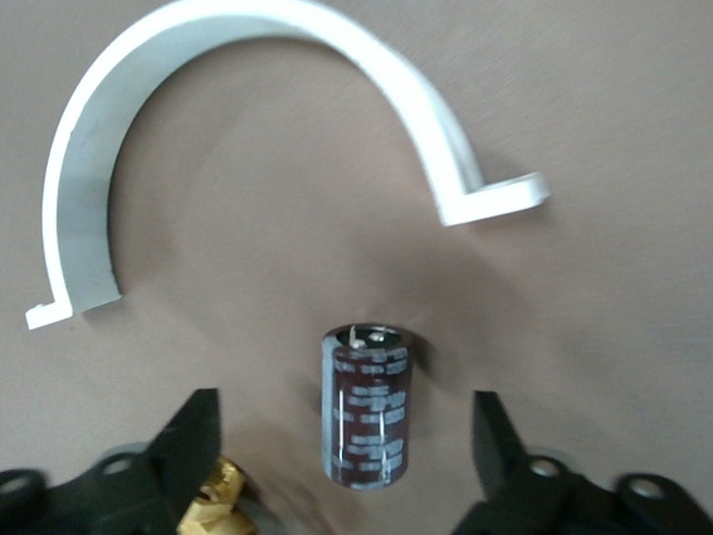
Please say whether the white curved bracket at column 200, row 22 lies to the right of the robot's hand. No.
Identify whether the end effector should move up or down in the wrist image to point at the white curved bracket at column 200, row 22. Up.
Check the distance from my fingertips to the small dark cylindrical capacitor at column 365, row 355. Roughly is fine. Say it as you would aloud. One inch.
